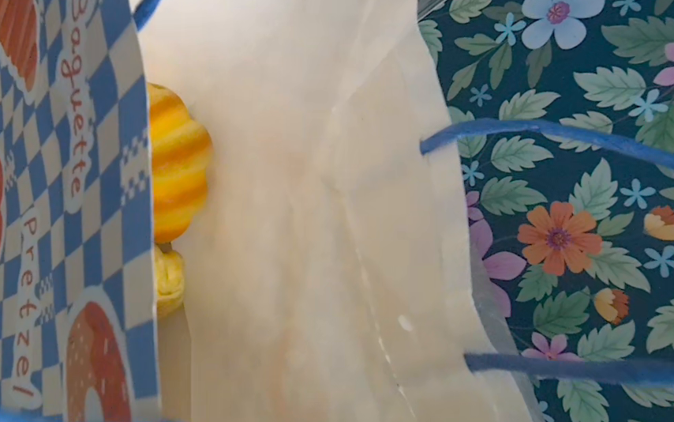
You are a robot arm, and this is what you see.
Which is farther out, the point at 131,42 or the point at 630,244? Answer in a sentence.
The more distant is the point at 630,244.
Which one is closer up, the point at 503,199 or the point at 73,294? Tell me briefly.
Closer: the point at 73,294
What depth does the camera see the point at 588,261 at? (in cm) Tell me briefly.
Close to 78.7 cm.
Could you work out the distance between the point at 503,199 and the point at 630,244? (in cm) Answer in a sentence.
It's about 14.2 cm.
